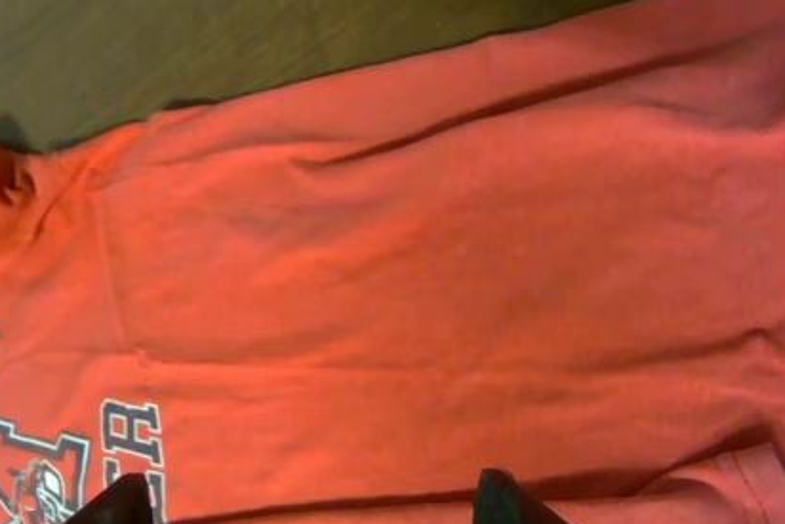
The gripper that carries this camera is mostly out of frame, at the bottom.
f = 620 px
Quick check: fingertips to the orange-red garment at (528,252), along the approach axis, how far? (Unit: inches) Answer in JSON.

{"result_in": 6.9}

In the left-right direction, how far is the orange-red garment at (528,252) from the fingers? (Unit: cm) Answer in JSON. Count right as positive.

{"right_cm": 9.2}

